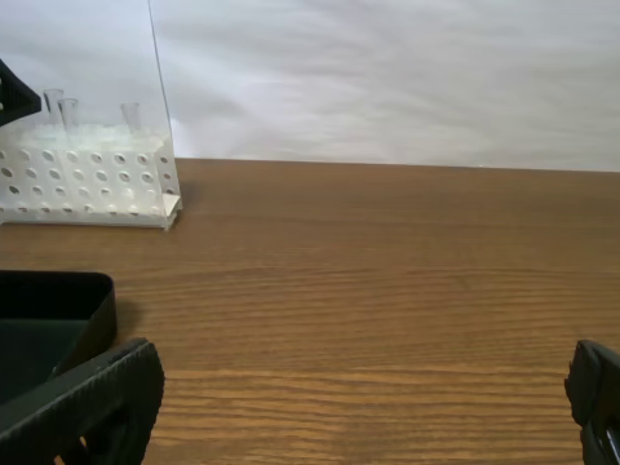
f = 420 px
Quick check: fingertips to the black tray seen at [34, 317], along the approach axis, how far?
18.2 cm
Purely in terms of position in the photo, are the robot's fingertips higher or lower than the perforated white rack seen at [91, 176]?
lower
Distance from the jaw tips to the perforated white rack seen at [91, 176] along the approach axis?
32.4 cm
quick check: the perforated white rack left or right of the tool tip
left
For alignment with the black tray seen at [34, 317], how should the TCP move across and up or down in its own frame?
left: 26.3 cm, then down: 13.8 cm
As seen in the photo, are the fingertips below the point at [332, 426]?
no
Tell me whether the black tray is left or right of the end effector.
left
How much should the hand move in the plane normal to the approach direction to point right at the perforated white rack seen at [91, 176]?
left: 28.1 cm, then down: 7.4 cm
